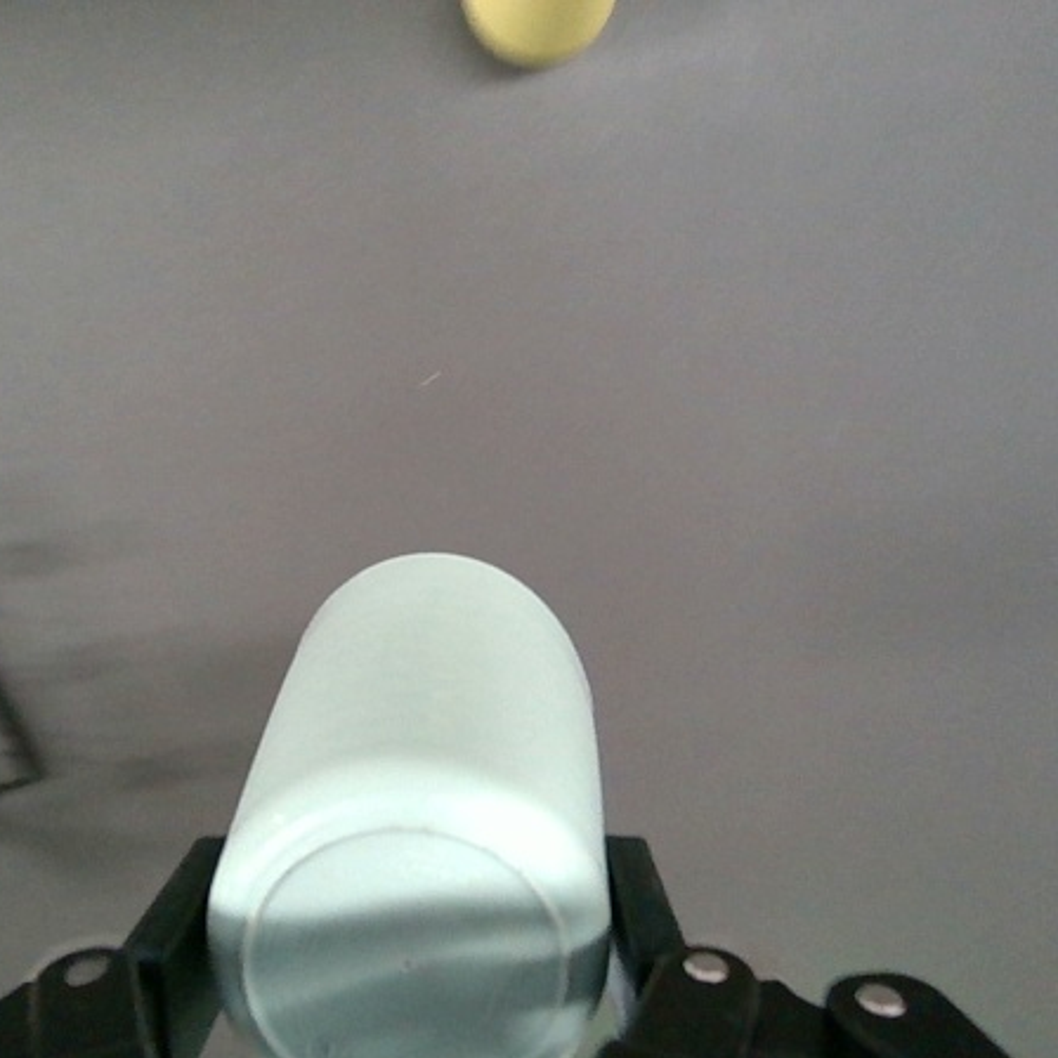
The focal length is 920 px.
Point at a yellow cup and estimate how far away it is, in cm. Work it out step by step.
Pixel: (520, 46)
Edges: (475, 34), (598, 34)
Span in the image = 598 − 475 = 123 px
True span ≈ 6.0 cm
Distance from the camera = focal length × true span / span in the image = 920 × 6.0 / 123 = 44.9 cm
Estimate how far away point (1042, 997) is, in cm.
61.4
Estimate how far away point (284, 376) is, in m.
0.49
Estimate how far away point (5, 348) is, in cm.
48.8
